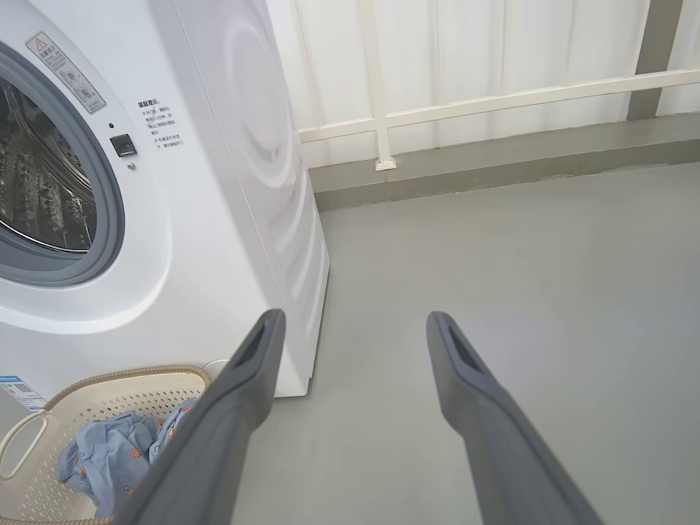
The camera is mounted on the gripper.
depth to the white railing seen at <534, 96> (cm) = 105.5
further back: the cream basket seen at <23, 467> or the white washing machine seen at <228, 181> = cream basket
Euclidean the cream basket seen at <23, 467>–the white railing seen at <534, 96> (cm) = 138.5
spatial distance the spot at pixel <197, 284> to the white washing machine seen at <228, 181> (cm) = 14.1
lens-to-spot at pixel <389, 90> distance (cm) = 109.6
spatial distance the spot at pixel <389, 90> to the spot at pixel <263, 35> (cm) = 61.7
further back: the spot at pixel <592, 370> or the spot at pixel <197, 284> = spot at pixel <592, 370>
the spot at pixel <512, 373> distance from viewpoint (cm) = 57.4
